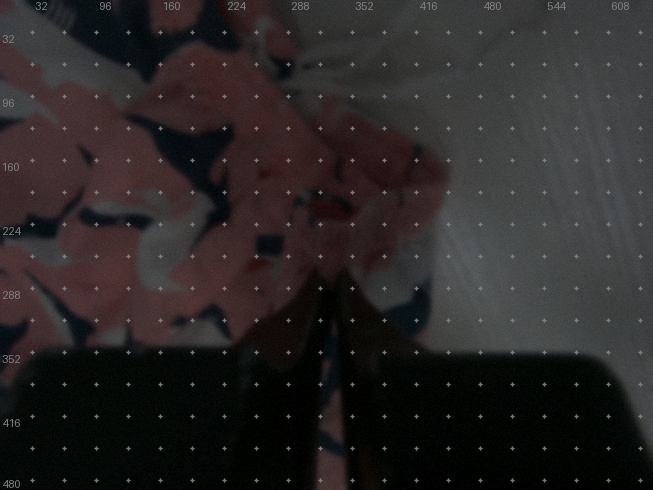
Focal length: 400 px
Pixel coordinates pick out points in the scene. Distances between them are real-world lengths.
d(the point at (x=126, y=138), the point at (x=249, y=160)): 68 millimetres
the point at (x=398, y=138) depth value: 194 millimetres
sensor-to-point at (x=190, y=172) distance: 205 millimetres
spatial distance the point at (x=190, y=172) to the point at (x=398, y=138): 107 millimetres
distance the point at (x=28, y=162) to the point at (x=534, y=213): 313 millimetres
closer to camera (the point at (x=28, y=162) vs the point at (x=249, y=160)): The point at (x=249, y=160)
